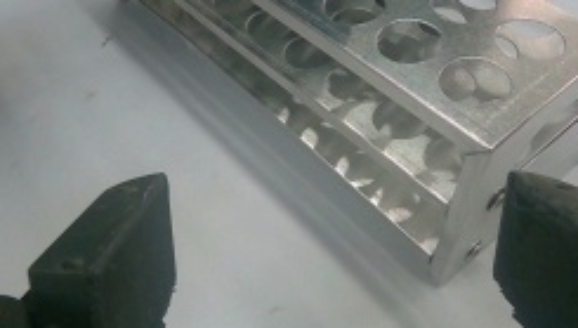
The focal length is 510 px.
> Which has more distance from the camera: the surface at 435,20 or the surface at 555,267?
the surface at 435,20
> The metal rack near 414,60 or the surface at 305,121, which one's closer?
the metal rack near 414,60
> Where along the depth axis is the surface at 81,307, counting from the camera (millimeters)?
roughly 68mm
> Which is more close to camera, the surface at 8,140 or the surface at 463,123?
the surface at 463,123
